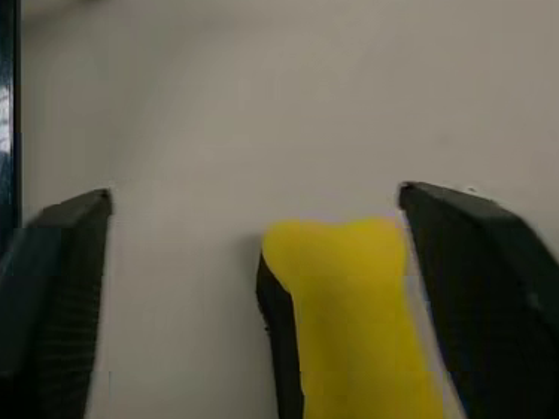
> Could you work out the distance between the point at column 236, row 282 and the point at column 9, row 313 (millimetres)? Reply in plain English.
Straight-line distance, the point at column 236, row 282 to the point at column 9, row 313: 110 millimetres.
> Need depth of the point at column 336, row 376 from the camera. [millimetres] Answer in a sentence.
In camera coordinates, the point at column 336, row 376 has a depth of 135 millimetres.
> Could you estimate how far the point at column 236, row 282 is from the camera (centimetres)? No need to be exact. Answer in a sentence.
Relative to the camera, the point at column 236, row 282 sits at a depth of 17 centimetres.
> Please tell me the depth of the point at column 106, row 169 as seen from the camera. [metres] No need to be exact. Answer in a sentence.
The point at column 106, row 169 appears at a camera distance of 0.18 metres.
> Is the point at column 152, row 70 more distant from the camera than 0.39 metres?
no
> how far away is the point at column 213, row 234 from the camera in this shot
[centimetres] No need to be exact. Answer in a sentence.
The distance from the camera to the point at column 213, row 234 is 18 centimetres.
